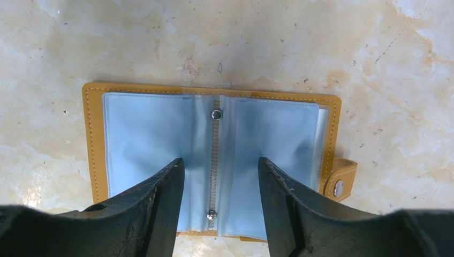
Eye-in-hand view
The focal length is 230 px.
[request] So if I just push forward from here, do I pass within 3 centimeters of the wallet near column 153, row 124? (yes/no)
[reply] no
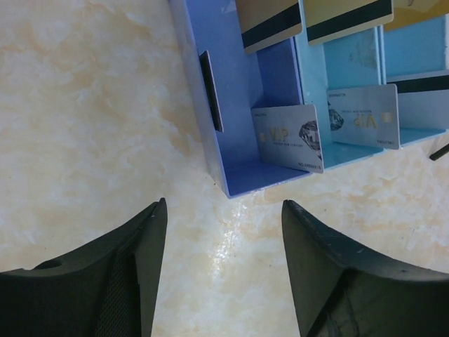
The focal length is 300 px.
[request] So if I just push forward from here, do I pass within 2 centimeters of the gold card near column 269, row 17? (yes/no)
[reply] no
